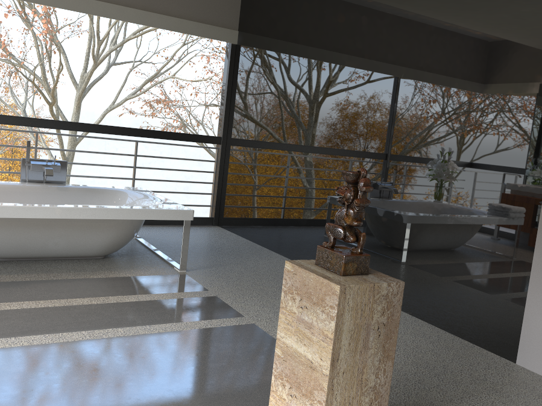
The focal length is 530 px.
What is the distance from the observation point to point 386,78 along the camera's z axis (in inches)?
162

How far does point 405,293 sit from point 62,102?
16.9 feet

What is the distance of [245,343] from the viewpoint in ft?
9.75

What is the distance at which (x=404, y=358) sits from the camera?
303 centimetres

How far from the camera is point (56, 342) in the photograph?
270 centimetres

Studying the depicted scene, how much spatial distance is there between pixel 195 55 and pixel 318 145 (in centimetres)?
1513

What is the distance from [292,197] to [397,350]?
2.26 meters

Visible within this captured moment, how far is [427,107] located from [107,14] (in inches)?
137

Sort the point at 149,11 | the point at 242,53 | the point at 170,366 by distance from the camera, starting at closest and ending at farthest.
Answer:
the point at 170,366, the point at 149,11, the point at 242,53

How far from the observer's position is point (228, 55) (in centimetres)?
1080

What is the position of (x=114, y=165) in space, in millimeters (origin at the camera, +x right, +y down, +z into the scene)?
(-2611, -617, 8828)

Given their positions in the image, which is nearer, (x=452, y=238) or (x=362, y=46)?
(x=452, y=238)

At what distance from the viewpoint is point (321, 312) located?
1.80m

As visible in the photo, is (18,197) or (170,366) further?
(18,197)

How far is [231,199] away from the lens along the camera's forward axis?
6.23 m

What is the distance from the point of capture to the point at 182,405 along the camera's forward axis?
2.24m

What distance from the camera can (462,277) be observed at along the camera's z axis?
3472 millimetres

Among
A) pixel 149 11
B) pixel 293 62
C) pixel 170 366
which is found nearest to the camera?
pixel 170 366

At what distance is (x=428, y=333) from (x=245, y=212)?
113 inches

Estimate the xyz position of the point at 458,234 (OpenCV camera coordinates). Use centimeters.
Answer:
(122, 20, 350)

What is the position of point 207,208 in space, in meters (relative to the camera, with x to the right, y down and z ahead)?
(-1.00, 0.08, 8.42)

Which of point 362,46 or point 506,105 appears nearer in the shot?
point 506,105

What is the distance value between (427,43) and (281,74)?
190 centimetres
